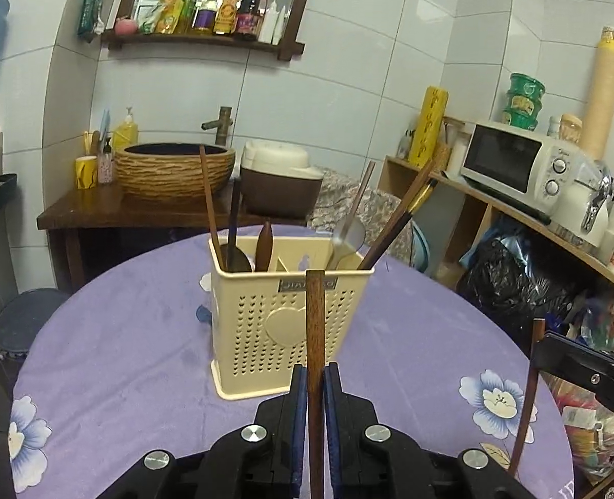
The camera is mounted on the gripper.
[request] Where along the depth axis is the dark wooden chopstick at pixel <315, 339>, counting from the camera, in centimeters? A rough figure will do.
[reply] 11 centimeters
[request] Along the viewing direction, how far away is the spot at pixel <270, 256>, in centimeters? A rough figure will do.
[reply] 30 centimeters
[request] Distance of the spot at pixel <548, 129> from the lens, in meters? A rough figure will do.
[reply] 0.89 meters
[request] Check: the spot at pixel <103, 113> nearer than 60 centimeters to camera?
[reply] no
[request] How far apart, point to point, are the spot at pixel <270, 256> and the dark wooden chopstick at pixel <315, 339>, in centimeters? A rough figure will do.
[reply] 20 centimeters
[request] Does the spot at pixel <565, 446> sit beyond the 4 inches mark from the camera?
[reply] yes
